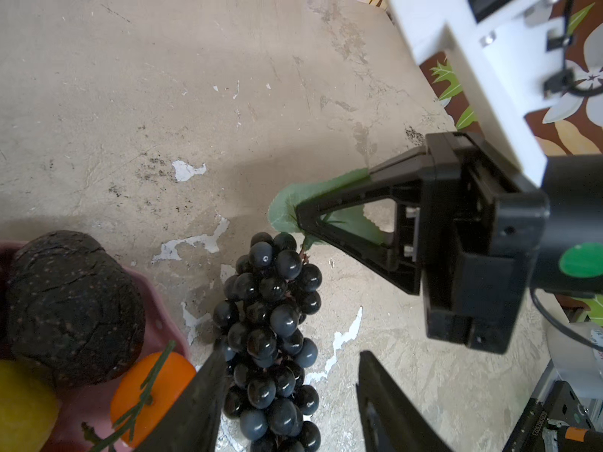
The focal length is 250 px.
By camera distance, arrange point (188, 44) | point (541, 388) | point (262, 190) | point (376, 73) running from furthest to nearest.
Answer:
point (376, 73) > point (541, 388) > point (188, 44) > point (262, 190)

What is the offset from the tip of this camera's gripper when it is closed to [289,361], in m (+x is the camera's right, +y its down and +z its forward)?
(-0.005, 0.036, 0.077)

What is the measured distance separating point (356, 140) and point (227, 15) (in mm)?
237

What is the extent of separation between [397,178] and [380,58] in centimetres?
47.8

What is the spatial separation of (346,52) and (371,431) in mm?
504

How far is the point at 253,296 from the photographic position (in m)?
0.17

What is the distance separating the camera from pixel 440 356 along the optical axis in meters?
0.30

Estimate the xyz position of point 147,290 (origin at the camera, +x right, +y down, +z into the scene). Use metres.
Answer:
(-0.104, 0.040, 0.167)

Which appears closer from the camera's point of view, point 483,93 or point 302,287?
point 483,93

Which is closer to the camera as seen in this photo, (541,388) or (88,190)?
(88,190)

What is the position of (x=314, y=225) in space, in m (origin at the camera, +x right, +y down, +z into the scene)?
(0.008, -0.001, 0.159)

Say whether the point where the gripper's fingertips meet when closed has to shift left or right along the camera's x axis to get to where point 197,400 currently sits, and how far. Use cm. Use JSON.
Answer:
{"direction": "left", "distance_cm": 2.5}

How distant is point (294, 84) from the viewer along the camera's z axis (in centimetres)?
34.9

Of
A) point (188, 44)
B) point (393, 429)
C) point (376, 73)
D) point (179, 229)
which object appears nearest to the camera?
point (393, 429)

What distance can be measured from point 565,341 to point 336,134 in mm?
442

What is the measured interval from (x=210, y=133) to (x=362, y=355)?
0.797ft

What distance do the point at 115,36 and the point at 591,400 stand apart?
74.8 centimetres

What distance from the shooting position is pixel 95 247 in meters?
0.14

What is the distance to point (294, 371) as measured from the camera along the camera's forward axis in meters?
0.17

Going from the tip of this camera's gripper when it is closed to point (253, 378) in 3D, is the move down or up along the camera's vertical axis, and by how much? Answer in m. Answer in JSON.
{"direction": "down", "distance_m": 0.041}

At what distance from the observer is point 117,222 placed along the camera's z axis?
193mm

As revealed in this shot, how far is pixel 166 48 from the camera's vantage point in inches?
10.67

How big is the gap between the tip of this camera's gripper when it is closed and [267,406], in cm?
8.3

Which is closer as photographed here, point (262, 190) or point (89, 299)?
point (89, 299)

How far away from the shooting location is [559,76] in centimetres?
10.8

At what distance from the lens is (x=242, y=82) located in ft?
1.00

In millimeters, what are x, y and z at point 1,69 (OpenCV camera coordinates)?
(-239, -117, 191)
